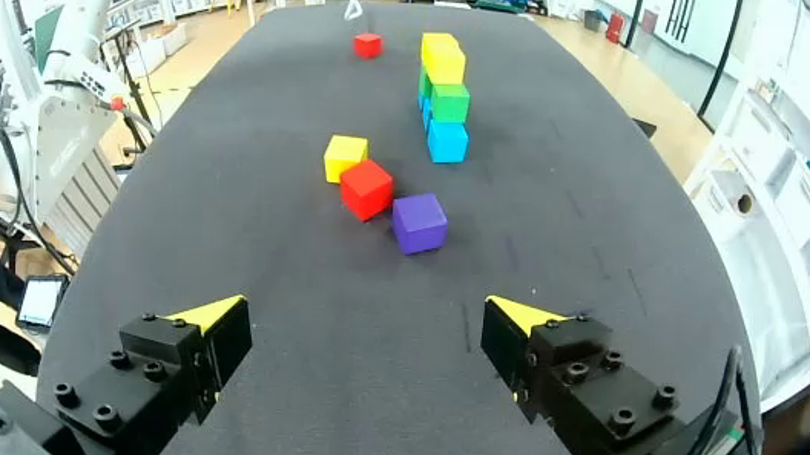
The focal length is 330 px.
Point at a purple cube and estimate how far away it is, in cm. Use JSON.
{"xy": [418, 221], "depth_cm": 21.6}
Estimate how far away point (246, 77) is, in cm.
43.4
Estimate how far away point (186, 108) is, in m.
0.382
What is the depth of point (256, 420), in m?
0.145
